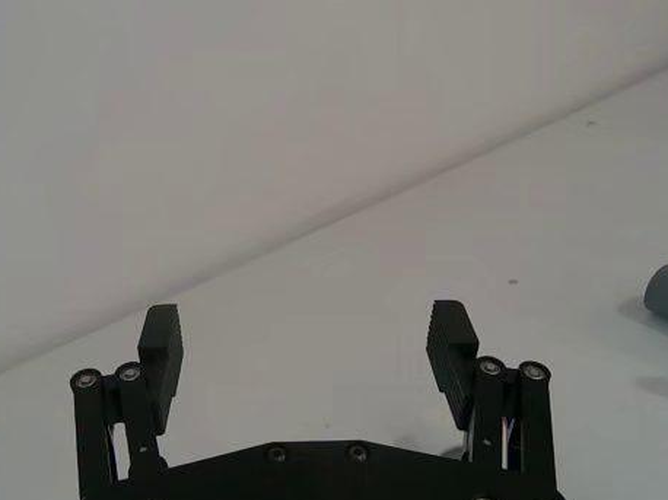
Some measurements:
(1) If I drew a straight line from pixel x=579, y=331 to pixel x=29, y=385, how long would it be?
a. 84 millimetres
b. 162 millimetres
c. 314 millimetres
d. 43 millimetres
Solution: c
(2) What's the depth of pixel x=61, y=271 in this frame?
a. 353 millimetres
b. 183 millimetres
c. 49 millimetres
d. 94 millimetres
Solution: a
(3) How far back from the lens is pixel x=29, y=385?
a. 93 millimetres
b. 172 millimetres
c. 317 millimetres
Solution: c
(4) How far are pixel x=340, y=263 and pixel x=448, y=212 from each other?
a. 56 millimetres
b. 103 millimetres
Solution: b
